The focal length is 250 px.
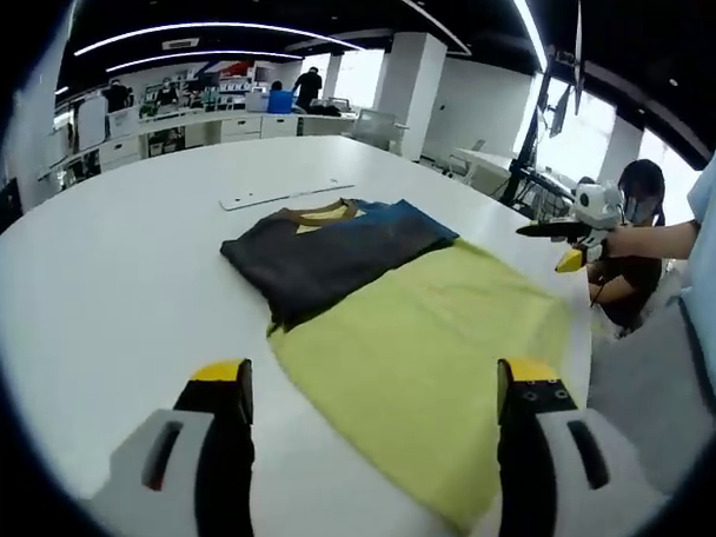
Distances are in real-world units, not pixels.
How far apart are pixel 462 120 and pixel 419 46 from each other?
1.800 m

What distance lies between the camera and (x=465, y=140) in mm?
4191

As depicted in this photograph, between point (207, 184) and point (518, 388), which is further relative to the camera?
point (207, 184)

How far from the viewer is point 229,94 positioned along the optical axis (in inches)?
154.19

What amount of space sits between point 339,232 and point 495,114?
16.639 feet

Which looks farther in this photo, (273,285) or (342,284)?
(342,284)

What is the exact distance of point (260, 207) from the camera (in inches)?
15.59

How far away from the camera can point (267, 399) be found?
0.162 metres

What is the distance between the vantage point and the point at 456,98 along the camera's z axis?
3.923 metres

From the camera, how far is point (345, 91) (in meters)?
4.910

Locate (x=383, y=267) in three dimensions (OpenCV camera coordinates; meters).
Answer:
(0.031, -0.001, 0.308)

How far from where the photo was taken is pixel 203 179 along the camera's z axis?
46.5 cm

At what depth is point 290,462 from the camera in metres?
0.126

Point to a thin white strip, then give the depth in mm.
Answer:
(284, 197), 438 mm

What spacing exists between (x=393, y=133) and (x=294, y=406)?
298.9 cm

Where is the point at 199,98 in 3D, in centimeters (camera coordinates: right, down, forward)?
(-350.3, -357.3, 357.3)

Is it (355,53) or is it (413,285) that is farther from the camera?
(355,53)

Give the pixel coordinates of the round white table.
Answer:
[113, 276]

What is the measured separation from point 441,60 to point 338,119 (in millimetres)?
2846
